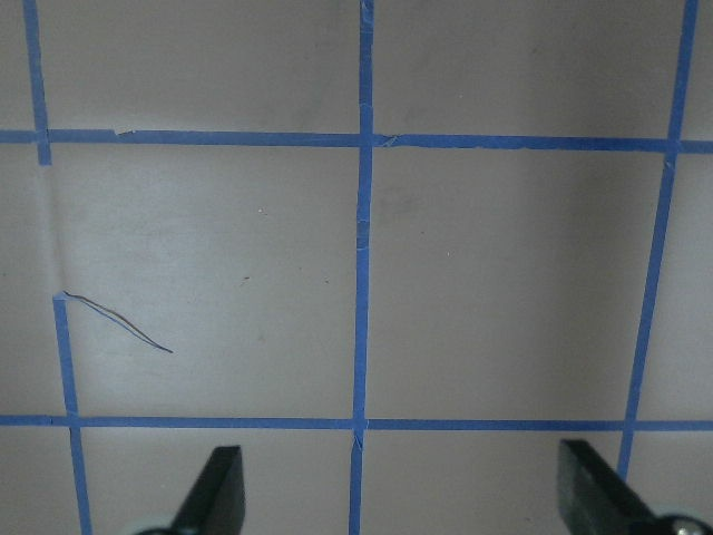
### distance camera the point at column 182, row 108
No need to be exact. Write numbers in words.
fifteen inches

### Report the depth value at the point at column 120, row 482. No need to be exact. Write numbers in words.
eighteen inches

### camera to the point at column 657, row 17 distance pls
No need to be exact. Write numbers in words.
fifteen inches

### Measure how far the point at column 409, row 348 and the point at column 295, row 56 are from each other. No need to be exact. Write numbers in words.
ten inches

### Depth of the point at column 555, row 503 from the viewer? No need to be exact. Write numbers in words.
nineteen inches

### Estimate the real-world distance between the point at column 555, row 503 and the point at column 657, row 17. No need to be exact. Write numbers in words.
sixteen inches

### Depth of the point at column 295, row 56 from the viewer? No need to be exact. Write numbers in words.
fifteen inches

